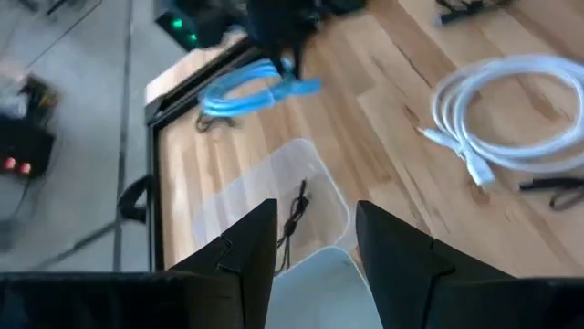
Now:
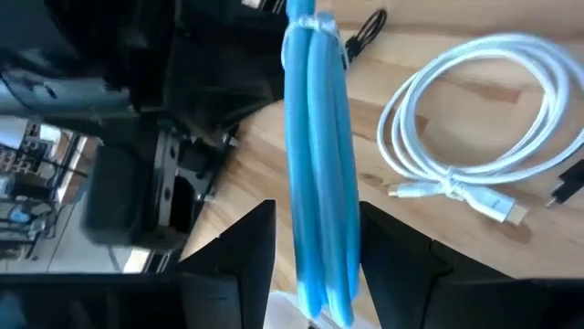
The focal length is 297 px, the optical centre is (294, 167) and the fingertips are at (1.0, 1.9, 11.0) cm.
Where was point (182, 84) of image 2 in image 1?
out of view
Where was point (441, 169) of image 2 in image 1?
[465, 134]
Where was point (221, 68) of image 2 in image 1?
out of view
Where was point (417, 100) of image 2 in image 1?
[486, 82]
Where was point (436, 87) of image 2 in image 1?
[508, 79]
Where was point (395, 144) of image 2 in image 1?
[446, 104]
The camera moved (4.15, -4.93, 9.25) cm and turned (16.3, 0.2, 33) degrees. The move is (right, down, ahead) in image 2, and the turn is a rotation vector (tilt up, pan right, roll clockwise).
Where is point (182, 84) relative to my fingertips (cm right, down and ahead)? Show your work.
Same point in image 1: out of view, so can't triangulate
Depth ≈ 12.5 cm
Right of the camera = (x - centre x) * depth / focal length = (182 - 294) * 12.5 / 297 = -4.7 cm
Down from the camera = (y - centre y) * depth / focal length = (84 - 167) * 12.5 / 297 = -3.5 cm
From the fingertips = (right, down, depth) - fingertips = (-4.7, -3.5, 12.5) - (1.0, 1.9, 11.0) = (-5.7, -5.4, 1.5) cm
Is that point where the fingertips would close? no
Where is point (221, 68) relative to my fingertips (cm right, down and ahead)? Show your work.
Same point in image 1: out of view, so can't triangulate
Depth ≈ 13.4 cm
Right of the camera = (x - centre x) * depth / focal length = (221 - 294) * 13.4 / 297 = -3.3 cm
Down from the camera = (y - centre y) * depth / focal length = (68 - 167) * 13.4 / 297 = -4.5 cm
From the fingertips = (right, down, depth) - fingertips = (-3.3, -4.5, 13.4) - (1.0, 1.9, 11.0) = (-4.3, -6.4, 2.4) cm
Is that point where the fingertips would close? no
